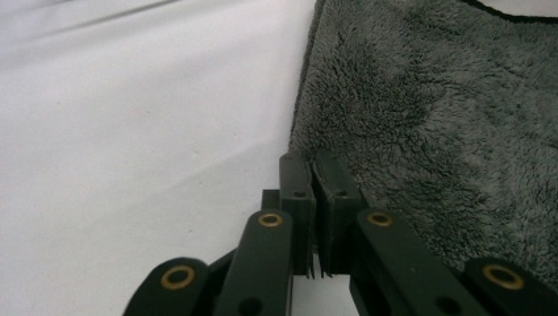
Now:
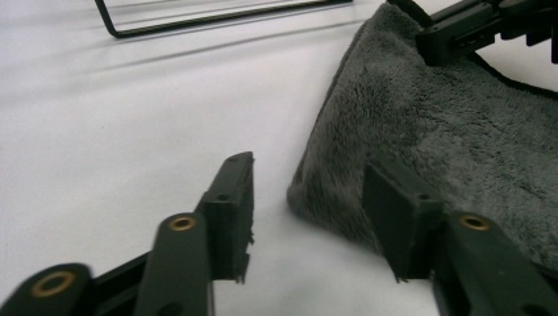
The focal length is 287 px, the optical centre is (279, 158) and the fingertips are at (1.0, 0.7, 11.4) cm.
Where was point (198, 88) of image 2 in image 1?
[169, 48]
